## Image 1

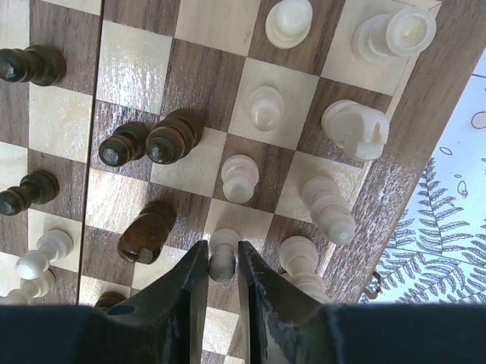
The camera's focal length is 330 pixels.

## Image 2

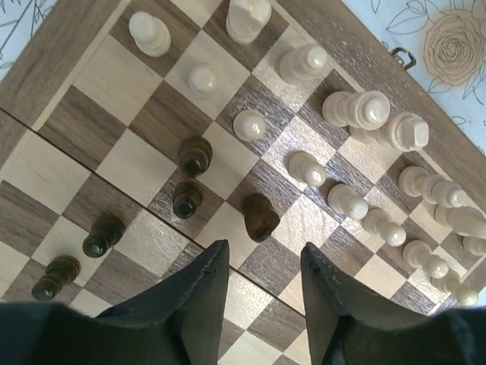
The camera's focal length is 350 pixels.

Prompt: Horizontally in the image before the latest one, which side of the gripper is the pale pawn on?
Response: left

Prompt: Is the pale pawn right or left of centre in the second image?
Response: left

